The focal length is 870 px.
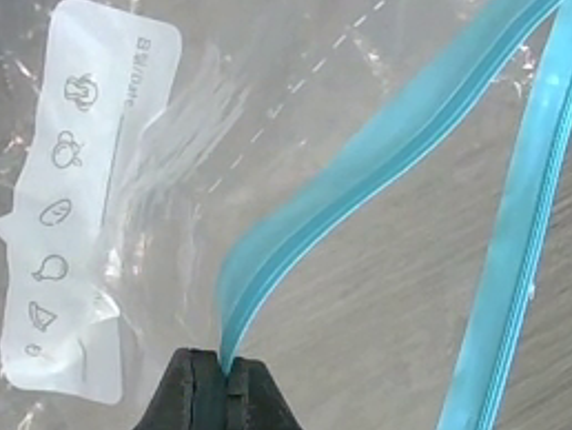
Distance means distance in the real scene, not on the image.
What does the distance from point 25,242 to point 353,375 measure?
15.4cm

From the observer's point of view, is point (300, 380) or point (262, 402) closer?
point (262, 402)

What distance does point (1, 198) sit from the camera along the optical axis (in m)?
0.278

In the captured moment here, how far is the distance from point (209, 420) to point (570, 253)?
12.81 inches

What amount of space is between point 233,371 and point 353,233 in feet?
0.707

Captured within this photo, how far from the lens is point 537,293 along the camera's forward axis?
40.4 centimetres

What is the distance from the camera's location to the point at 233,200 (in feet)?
1.054

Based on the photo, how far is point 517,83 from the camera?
361mm

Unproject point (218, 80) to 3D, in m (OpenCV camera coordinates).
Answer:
(-0.024, -0.046, 0.305)

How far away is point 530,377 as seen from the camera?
1.381 feet

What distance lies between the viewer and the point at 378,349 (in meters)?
0.370

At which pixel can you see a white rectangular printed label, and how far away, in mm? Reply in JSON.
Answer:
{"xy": [80, 205], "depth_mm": 291}

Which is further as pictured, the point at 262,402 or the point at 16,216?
the point at 16,216

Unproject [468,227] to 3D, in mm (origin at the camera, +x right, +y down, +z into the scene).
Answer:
(77, 6, 372)

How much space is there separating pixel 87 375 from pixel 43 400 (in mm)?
18

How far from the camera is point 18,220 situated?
28.3 centimetres

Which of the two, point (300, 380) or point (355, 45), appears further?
point (300, 380)

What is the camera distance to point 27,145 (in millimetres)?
277
